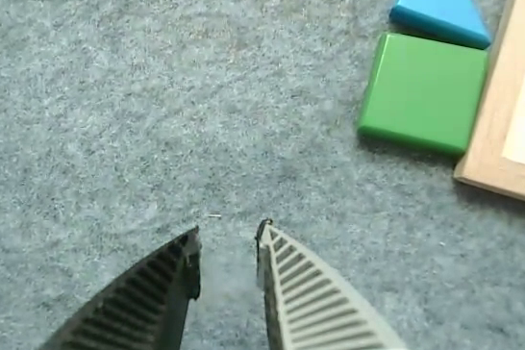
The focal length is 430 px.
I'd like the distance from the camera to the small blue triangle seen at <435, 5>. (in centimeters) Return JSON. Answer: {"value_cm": 14.7}
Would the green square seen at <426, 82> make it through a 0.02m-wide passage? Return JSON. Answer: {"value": false}
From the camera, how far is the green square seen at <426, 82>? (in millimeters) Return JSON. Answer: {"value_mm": 144}
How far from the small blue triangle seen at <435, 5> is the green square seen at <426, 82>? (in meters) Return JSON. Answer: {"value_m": 0.027}
